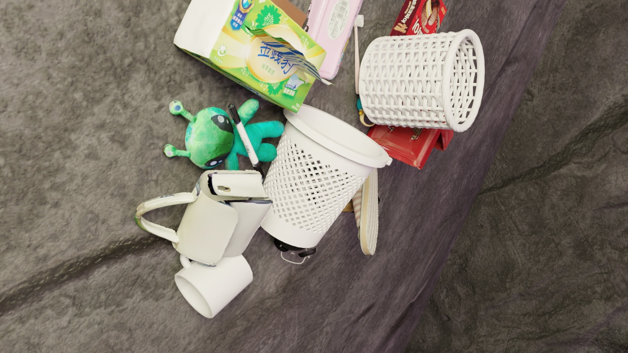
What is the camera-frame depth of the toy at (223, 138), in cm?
65.0
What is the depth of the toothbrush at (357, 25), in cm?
88.9
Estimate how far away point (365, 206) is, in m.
1.054
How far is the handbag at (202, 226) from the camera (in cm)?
64.1
